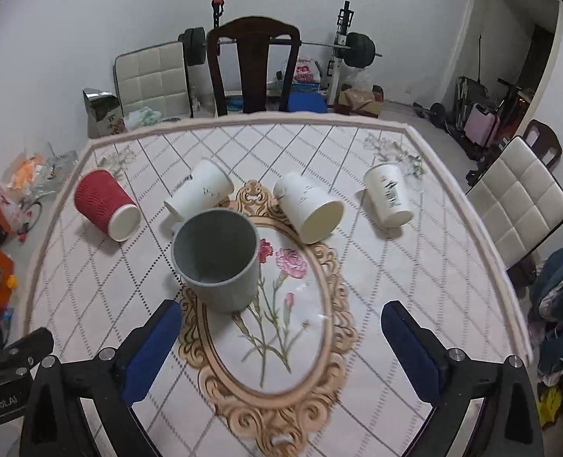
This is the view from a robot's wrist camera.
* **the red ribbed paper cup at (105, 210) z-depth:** 11 inches
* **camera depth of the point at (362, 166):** 18 inches
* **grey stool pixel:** grey stool not visible
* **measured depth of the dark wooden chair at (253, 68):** 38 inches
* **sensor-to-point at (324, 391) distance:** 9 inches
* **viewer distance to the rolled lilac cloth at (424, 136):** not visible
